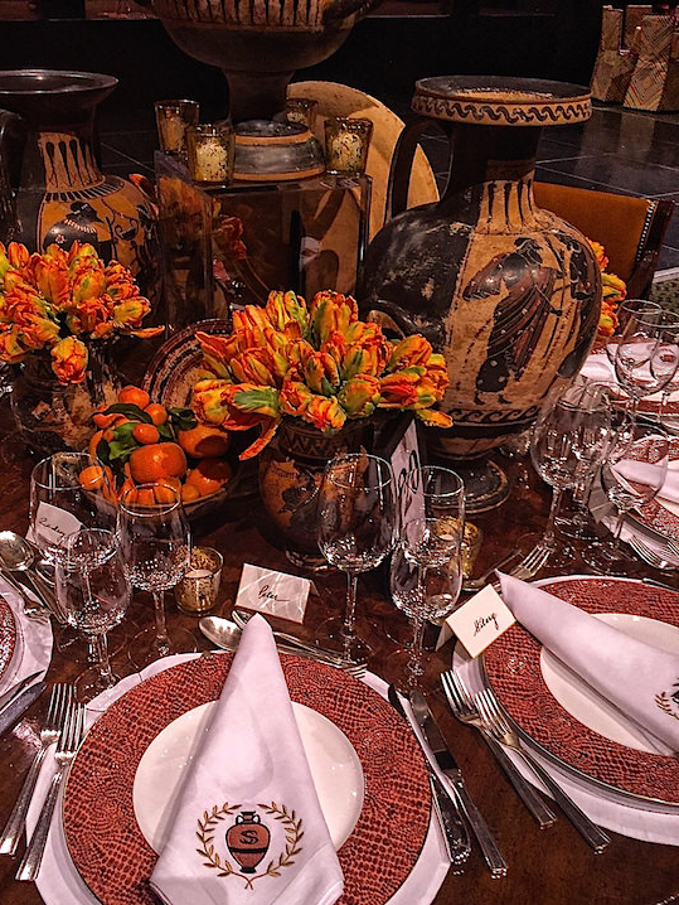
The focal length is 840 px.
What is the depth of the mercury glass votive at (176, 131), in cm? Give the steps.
Endpoints: (176, 99), (176, 157)
Physical span ≈ 9.2 cm
Span in the image = 157 - 99 = 58 px
Depth = focal length · physical span / span in the image = 840 · 9.2 / 58 = 133.2 cm
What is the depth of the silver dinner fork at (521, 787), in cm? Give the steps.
Endpoints: (441, 674), (547, 827)
Physical span ≈ 18.7 cm
Span in the image = √((547 - 441)² + (827 - 674)²) = 186 px
Depth = focal length · physical span / span in the image = 840 · 18.7 / 186 = 84.5 cm
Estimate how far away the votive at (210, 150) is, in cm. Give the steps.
Endpoints: (209, 123), (209, 185)
Physical span ≈ 7.9 cm
Span in the image = 185 - 123 = 62 px
Depth = focal length · physical span / span in the image = 840 · 7.9 / 62 = 107.0 cm
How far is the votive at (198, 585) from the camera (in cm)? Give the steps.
Endpoints: (203, 546), (193, 615)
Physical span ≈ 8.3 cm
Span in the image = √((203 - 193)² + (615 - 546)²) = 70 px
Depth = focal length · physical span / span in the image = 840 · 8.3 / 70 = 99.6 cm
